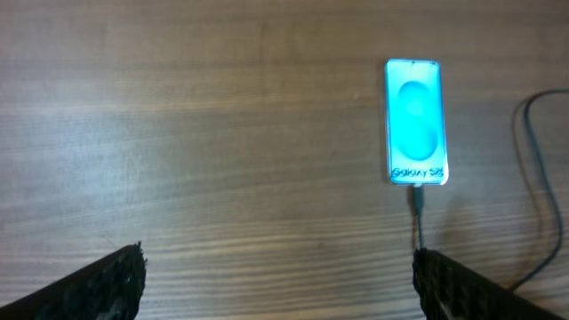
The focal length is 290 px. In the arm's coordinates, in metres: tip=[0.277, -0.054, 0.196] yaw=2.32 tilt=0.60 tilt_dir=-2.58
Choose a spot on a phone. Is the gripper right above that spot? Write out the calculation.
Phone: at (418, 164)
Going straight down, the gripper lands at: (257, 218)
Gap right in the picture ≈ 0.180 m
Gap up in the picture ≈ 0.062 m
Picture right, in the arm's axes = (cos(yaw), sin(yaw)) = (cos(2.32), sin(2.32)) = (-0.681, 0.732)
Picture up, in the arm's axes = (-sin(yaw), cos(yaw)) = (-0.732, -0.681)
Move = gap right × picture right + gap up × picture up = 0.180 × (-0.681, 0.732) + 0.062 × (-0.732, -0.681) = (-0.168, 0.090) m
New position = tip + move = (0.277, -0.054) + (-0.168, 0.090) = (0.109, 0.036) m
Distance to move = √((-0.168)² + 0.090²) = 0.191 m
Lined up (within 0.02 m)? 0.191 ≥ 0.02, so no
